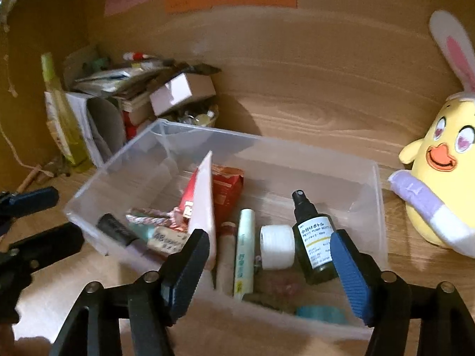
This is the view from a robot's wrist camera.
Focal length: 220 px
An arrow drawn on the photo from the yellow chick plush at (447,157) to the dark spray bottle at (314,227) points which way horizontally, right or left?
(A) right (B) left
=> B
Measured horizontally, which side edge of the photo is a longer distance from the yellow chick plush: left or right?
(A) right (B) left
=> B
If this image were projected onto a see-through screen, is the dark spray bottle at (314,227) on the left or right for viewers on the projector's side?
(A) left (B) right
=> B
